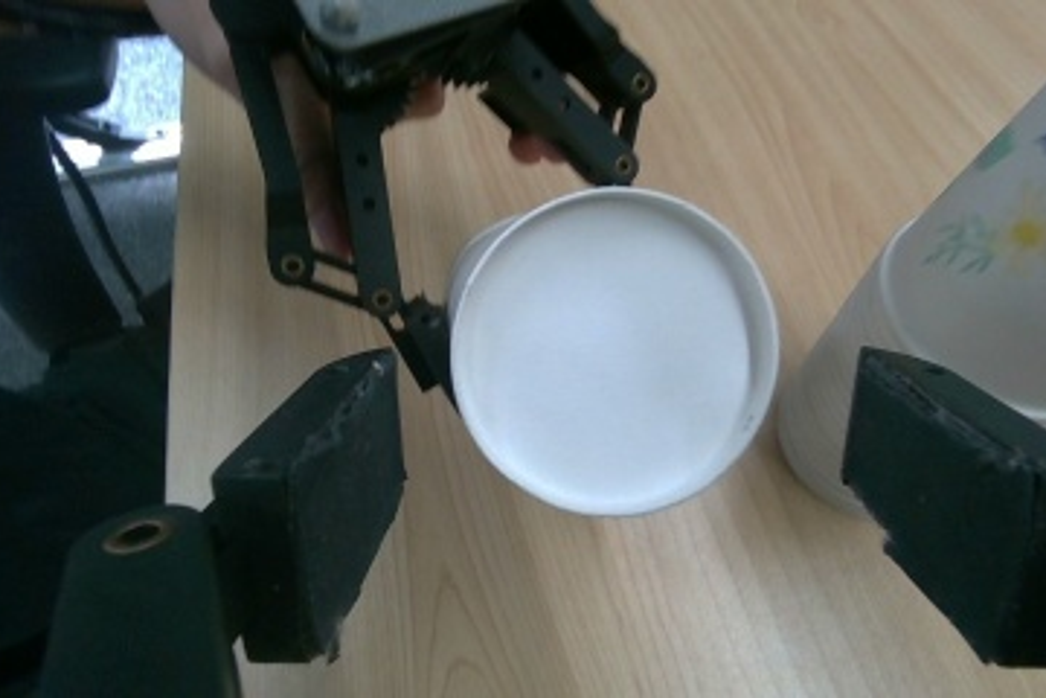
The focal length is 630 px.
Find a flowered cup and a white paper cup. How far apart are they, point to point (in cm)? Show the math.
Flowered cup: pixel (1024, 283), depth ≈ 13.7 cm
White paper cup: pixel (614, 344), depth ≈ 15.1 cm
Difference across the image ≈ 9.0 cm
Depth difference = 15.1 - 13.7 = 1.4 cm
Distance = √(difference across the image² + depth difference²) = √(9.0² + 1.4²) = 9.1 cm
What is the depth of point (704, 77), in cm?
37.7
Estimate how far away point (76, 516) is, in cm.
29.8
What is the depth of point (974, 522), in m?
0.071
